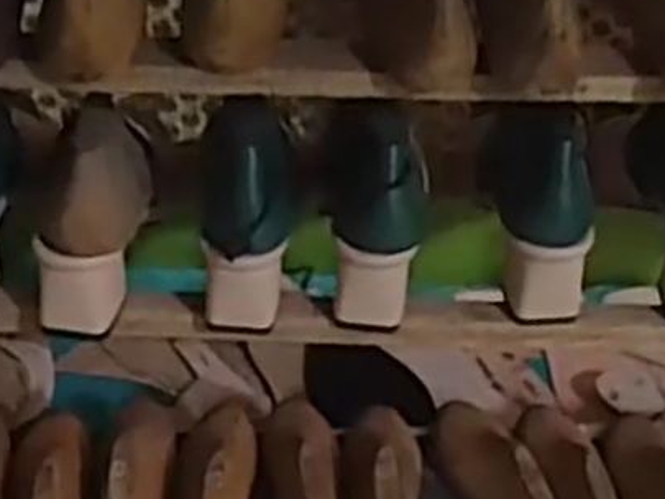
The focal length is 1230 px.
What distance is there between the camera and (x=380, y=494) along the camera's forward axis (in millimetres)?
773

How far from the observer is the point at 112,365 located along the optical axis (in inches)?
43.63

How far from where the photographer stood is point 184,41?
68.4 cm

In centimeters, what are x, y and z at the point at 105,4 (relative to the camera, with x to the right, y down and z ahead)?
(-12.0, -13.0, 65.7)

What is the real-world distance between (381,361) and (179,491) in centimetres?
34.3

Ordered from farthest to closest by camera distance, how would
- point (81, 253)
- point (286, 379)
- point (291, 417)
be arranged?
point (286, 379), point (291, 417), point (81, 253)

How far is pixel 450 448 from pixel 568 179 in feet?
0.665

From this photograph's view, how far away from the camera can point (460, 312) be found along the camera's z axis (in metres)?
0.844

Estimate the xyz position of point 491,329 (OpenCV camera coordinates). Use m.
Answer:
(0.108, 0.054, 0.836)

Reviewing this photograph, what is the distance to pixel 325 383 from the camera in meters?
1.107

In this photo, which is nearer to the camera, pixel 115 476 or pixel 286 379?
pixel 115 476

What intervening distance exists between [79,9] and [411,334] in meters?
0.321

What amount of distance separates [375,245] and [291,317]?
0.291ft

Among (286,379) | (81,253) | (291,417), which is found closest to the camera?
(81,253)

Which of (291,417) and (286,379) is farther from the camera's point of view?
(286,379)

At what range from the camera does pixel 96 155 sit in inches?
29.50

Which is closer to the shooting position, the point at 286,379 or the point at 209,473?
the point at 209,473

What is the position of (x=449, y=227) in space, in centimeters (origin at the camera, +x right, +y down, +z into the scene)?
(11.8, -2.2, 124.5)

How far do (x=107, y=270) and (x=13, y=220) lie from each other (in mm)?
99

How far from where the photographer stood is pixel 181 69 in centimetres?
68.6

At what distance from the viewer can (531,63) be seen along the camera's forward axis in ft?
2.189

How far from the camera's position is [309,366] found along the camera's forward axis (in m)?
1.109

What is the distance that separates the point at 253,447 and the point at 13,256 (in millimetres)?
207
